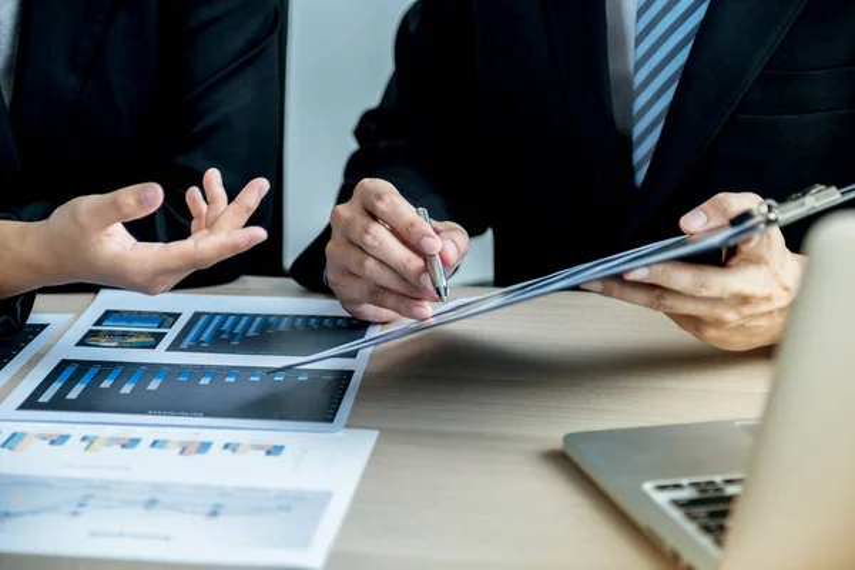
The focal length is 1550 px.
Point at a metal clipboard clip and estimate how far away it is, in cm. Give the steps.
Position in the image: (785, 211)
Opposite edges: (723, 248), (852, 187)
Span in the image = √((852 - 723)² + (248 - 187)²) = 143 px
Real span ≈ 8.6 cm
Depth = focal length · real span / span in the image = 1550 · 8.6 / 143 = 93.2 cm
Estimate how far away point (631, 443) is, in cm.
95.0
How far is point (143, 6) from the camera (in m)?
1.42
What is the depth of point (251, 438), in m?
0.98
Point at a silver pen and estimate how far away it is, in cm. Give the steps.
Position in the image: (435, 267)
Opposite edges: (422, 208), (443, 301)
Span in the image = √((443 - 422)² + (301 - 208)²) = 95 px
Real span ≈ 6.7 cm
Depth = focal length · real span / span in the image = 1550 · 6.7 / 95 = 109.3 cm
